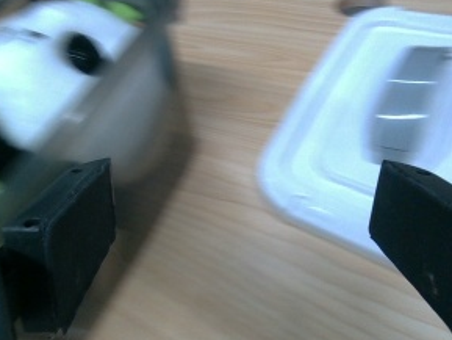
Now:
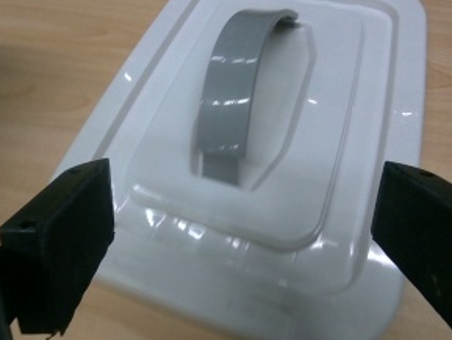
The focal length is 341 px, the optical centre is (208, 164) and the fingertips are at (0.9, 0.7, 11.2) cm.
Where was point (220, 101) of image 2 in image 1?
[396, 112]
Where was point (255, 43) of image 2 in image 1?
[425, 71]
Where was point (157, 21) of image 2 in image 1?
[327, 52]
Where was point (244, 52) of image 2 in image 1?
[416, 77]
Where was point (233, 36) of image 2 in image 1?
[409, 65]
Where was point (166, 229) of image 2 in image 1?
[349, 196]
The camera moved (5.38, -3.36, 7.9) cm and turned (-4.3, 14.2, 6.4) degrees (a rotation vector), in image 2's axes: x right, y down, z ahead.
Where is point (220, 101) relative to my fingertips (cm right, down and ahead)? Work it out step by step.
Match in image 1: (396, 112)
Lens distortion: small
Corrected for the turn = (396, 112) rotated by (4.3, -14.2, -6.4) degrees = (292, 77)
Parallax in x = 292 - 220 = 72 px
Pixels from centre = 292 - 208 = 84 px
Depth = (focal length · move right - pixels from centre · move ahead) / parallax = (341 · 5.38 - 84 · 7.9) / 72 = (1834.58 - 663.6) / 72 = 1170.98 / 72 = 16.3 cm
Right of the camera = (x - centre x) · depth / focal length = (220 - 208) · 16.3 / 341 = 0.6 cm
Down from the camera = (y - centre y) · depth / focal length = (101 - 164) · 16.3 / 341 = -3.0 cm
Offset = (right, down, depth) - fingertips = (0.6, -3.0, 16.3) - (0.9, 0.7, 11.2) = (-0.3, -3.7, 5.1) cm
Between the fingers? no
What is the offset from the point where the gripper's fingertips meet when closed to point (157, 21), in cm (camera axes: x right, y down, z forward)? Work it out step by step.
Match in image 1: (327, 52)
Lens distortion: small
Corrected for the turn = (327, 52) rotated by (4.3, -14.2, -6.4) degrees = (226, 21)
Parallax in x = 226 - 157 = 69 px
Pixels from centre = 226 - 208 = 18 px
Depth = (focal length · move right - pixels from centre · move ahead) / parallax = (341 · 5.38 - 18 · 7.9) / 69 = (1834.58 - 142.2) / 69 = 1692.38 / 69 = 24.5 cm
Right of the camera = (x - centre x) · depth / focal length = (157 - 208) · 24.5 / 341 = -3.7 cm
Down from the camera = (y - centre y) · depth / focal length = (21 - 164) · 24.5 / 341 = -10.3 cm
Offset = (right, down, depth) - fingertips = (-3.7, -10.3, 24.5) - (0.9, 0.7, 11.2) = (-4.6, -11.0, 13.3) cm
Between the fingers? no
